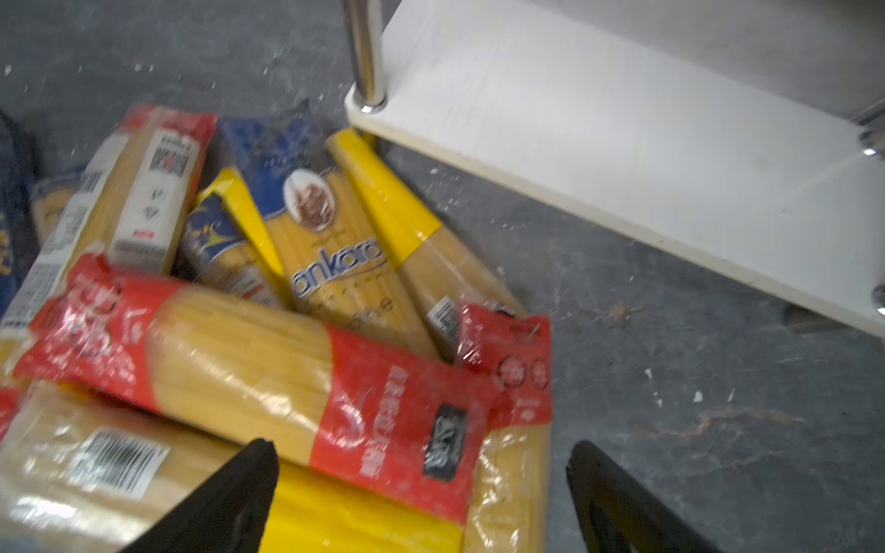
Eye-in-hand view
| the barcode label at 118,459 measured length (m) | 0.040 |
